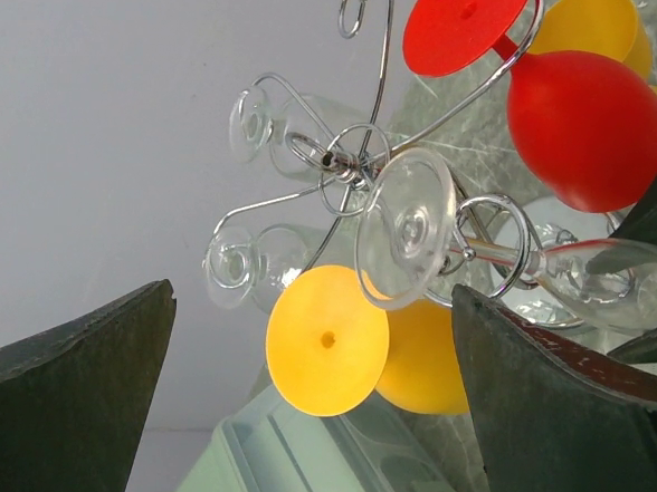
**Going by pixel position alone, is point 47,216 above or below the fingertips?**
Above.

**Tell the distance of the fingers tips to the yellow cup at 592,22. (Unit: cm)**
36.4 cm.

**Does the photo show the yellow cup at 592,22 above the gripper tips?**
Yes.

